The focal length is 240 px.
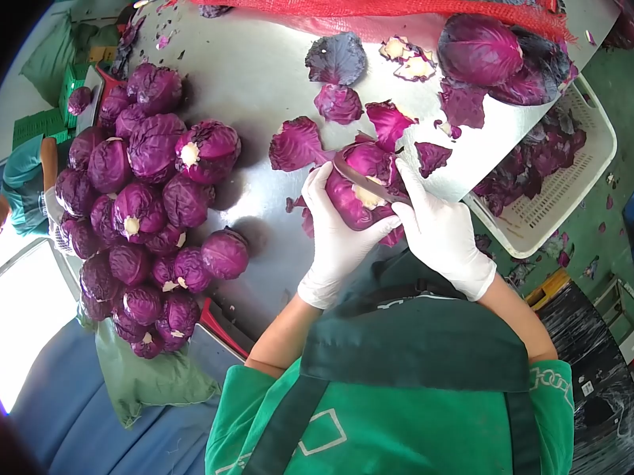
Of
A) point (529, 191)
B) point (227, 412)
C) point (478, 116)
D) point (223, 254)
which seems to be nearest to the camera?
point (227, 412)

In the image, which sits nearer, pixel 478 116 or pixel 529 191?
pixel 478 116

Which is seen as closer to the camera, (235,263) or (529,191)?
(235,263)

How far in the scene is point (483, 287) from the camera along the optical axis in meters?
0.229

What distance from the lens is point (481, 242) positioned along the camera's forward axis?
103.5 cm

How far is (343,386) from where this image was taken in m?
0.176

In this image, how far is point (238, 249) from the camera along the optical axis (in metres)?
0.437

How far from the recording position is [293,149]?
38.4 cm

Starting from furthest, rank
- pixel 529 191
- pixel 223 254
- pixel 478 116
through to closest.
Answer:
pixel 529 191 → pixel 223 254 → pixel 478 116

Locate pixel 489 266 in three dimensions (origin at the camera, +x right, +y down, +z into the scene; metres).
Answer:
(0.203, 0.034, 0.235)

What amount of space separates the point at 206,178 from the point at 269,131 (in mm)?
134

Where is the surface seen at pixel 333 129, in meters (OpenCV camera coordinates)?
(0.023, -0.170, 0.357)

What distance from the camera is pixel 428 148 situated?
12.34 inches

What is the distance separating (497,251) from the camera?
3.340 feet

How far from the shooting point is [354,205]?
0.904ft

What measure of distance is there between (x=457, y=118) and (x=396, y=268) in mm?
256

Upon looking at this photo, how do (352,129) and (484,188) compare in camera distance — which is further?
(484,188)

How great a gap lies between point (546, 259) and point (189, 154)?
147.2 centimetres

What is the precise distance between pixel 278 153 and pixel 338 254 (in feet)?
0.679

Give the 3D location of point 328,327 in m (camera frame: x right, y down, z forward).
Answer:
(0.010, 0.090, 0.234)

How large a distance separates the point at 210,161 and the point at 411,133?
12.08 inches

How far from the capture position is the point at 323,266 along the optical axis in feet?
0.972

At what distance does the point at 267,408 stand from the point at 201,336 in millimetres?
428
